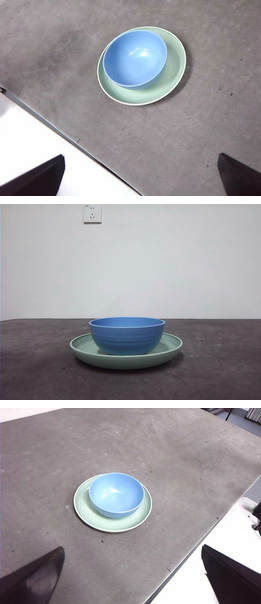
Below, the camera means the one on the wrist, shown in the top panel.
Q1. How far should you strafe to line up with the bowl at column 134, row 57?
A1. Left by 14 millimetres.

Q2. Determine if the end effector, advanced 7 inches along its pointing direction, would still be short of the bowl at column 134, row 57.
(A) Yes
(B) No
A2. A

